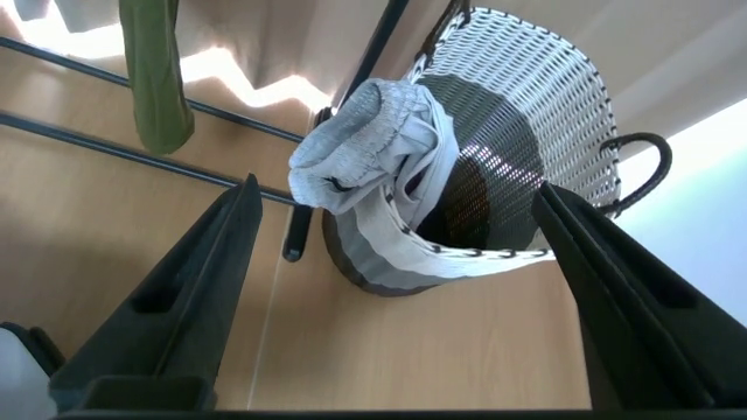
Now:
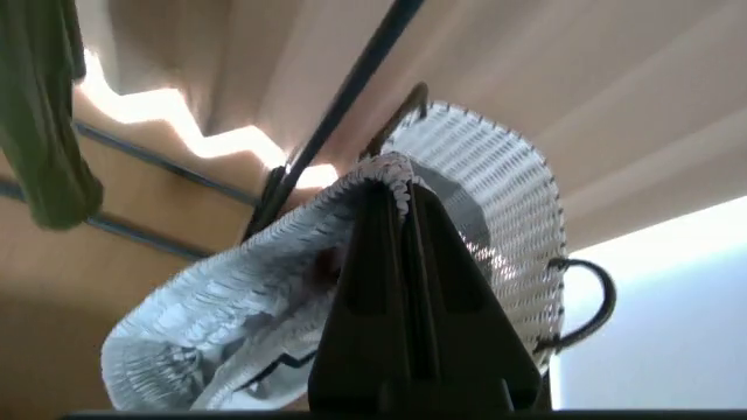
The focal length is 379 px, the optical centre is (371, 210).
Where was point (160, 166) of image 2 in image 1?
[221, 118]
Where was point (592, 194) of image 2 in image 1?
[635, 94]
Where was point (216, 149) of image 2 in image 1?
[265, 100]
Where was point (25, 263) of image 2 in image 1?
[127, 209]
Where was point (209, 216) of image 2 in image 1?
[271, 159]
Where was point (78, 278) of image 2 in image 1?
[171, 219]
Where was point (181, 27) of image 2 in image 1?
out of view
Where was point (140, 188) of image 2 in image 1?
[208, 139]
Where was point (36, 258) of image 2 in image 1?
[135, 205]
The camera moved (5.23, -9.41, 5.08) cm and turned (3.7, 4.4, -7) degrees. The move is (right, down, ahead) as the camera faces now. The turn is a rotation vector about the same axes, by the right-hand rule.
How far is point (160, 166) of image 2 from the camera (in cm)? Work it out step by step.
In image 1: (221, 118)
Lens distortion: small
Without the rotation = (221, 118) rotated by (-3.7, -4.4, 7) degrees = (200, 121)
Shift in y = 121 - 166 = -45 px
Pixels from centre = 121 - 210 = -89 px
Depth = (focal length * move down - pixels from centre * move ahead) / shift = (379 * (-9.41) - (-89) * 5.08) / (-45) = (-3566.39 - (-452.12)) / (-45) = -3114.27 / (-45) = 69.2 cm
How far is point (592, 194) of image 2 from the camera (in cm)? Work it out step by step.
In image 1: (635, 94)
Lens distortion: small
Without the rotation = (635, 94) rotated by (-3.7, -4.4, 7) degrees = (600, 154)
Shift in y = 154 - 194 = -40 px
Pixels from centre = 154 - 210 = -56 px
Depth = (focal length * move down - pixels from centre * move ahead) / shift = (379 * (-9.41) - (-56) * 5.08) / (-40) = (-3566.39 - (-284.48)) / (-40) = -3281.91 / (-40) = 82.0 cm
